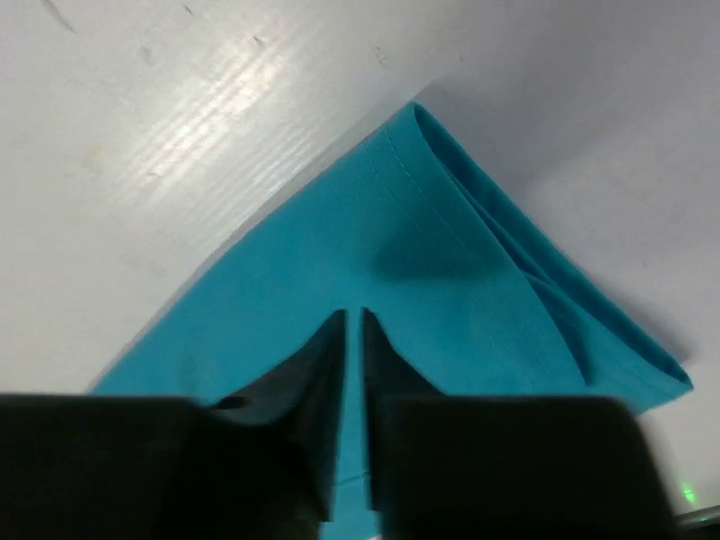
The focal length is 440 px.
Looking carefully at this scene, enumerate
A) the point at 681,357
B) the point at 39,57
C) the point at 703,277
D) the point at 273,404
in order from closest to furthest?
the point at 273,404
the point at 39,57
the point at 703,277
the point at 681,357

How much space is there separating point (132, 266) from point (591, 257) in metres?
0.183

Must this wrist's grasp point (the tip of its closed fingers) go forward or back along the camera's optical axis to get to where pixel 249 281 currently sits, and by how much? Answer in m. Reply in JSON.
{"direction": "forward", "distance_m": 0.028}

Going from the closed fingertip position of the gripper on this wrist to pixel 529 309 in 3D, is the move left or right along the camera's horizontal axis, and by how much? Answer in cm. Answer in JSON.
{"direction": "right", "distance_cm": 6.6}

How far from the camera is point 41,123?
15.4 centimetres

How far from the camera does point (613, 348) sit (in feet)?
0.571

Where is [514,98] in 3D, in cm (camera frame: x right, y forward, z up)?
(4.5, 13.7, 5.3)

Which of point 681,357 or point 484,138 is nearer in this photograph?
point 484,138

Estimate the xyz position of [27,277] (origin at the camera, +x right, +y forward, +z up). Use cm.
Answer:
(-15.1, 19.3, -0.4)

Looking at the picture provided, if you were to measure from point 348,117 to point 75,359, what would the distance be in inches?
7.29

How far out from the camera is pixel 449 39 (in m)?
0.129

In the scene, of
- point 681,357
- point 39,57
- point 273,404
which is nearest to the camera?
point 273,404

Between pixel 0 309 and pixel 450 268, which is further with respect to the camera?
pixel 0 309

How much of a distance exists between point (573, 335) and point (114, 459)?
17.2 cm

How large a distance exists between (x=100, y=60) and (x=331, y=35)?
75 mm

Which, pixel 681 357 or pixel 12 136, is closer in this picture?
pixel 12 136

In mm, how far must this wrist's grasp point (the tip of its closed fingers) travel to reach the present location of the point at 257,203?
57

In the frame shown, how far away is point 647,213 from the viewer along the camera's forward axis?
0.503 feet

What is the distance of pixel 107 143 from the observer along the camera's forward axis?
0.510 ft

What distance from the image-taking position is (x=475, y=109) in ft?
0.457

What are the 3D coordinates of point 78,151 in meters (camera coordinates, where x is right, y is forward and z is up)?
(-0.105, 0.158, 0.042)

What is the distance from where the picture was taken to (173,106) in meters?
0.146

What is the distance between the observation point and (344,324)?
144 mm

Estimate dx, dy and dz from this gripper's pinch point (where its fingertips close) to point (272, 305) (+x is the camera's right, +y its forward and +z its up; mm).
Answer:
(-34, 31, 3)

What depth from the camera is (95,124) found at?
0.152 m

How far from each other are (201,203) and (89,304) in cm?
8.2

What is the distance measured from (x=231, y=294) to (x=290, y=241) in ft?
0.126
